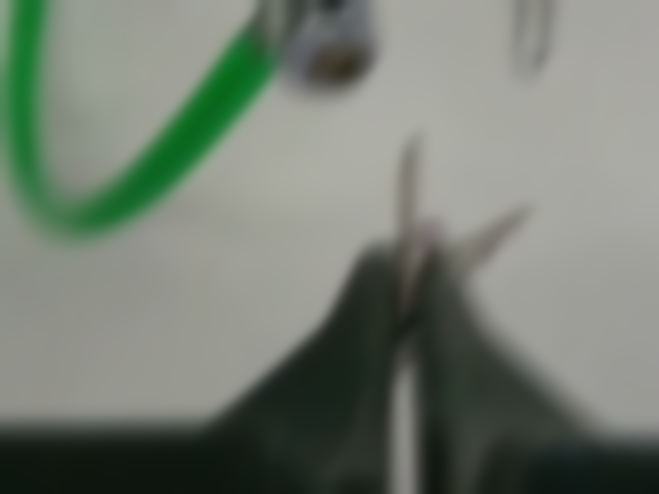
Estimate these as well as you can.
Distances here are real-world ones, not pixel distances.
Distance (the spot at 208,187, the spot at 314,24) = 25.9 centimeters.
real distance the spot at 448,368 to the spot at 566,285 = 48.5 centimeters.
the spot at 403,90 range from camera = 48.3 centimeters.
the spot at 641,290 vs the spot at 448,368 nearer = The spot at 448,368.
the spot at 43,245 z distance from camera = 39.4 centimeters.
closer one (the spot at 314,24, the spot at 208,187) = The spot at 314,24.
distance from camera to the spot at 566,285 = 56.2 centimeters.
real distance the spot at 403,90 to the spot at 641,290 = 23.3 centimeters.
